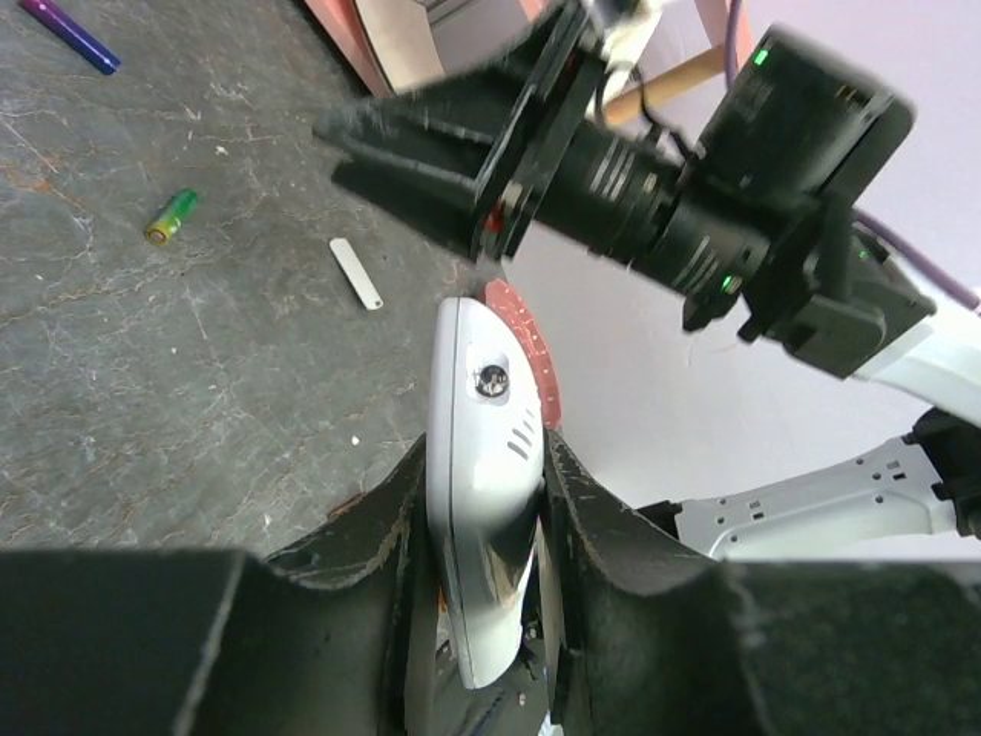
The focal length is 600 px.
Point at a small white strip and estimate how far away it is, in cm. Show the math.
Pixel: (342, 249)
Opposite edges: (335, 239), (377, 309)
Apparent span = sqrt((377 - 335)^2 + (309 - 239)^2) = 82 px
True span: about 6.2 cm
Depth = focal length * true span / apparent span = 600 * 6.2 / 82 = 45.4 cm
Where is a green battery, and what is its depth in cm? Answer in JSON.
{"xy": [181, 206], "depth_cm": 32.5}
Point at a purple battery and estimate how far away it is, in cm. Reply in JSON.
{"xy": [69, 31], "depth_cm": 29.3}
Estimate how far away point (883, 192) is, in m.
0.72
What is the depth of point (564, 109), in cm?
26.5
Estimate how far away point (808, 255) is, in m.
0.27
